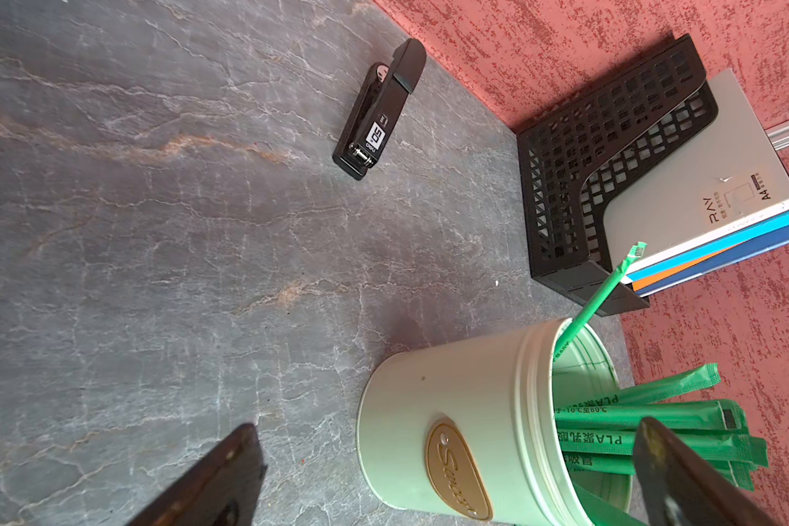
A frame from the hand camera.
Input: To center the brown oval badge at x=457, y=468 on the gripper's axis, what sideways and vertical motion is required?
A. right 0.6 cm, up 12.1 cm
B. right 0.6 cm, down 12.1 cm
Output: B.
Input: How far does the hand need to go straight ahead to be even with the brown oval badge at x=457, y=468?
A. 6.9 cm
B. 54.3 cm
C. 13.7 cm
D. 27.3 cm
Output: A.
